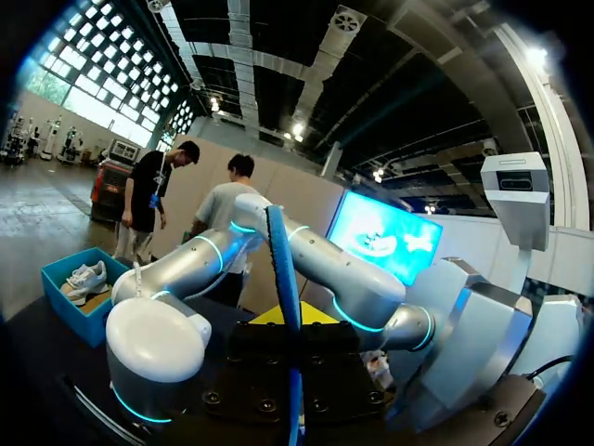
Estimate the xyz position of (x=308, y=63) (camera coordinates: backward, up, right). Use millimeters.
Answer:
(-3054, 3439, 273)

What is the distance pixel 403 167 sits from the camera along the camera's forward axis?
5.646 metres

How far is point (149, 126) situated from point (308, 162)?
6078 millimetres

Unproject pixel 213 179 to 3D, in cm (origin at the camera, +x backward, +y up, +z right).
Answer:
(-219.5, 58.1, -100.6)

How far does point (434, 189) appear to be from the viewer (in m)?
5.558

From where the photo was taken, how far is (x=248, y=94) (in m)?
4.883

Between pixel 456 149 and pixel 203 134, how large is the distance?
8.842 metres

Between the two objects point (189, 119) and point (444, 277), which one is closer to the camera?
point (444, 277)

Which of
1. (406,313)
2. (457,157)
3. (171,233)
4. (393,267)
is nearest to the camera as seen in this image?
(406,313)

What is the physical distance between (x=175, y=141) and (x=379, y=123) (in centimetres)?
471.1

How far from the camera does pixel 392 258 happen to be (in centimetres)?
167.7

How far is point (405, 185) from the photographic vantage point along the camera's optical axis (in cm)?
626.7

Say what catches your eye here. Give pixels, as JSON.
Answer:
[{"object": "insole", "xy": [283, 270]}]

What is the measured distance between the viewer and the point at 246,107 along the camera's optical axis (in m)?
5.664

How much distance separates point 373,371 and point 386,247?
1379 mm

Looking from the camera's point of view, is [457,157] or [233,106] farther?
[233,106]

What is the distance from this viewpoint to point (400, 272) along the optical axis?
162.6 centimetres

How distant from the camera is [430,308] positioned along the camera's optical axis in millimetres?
405
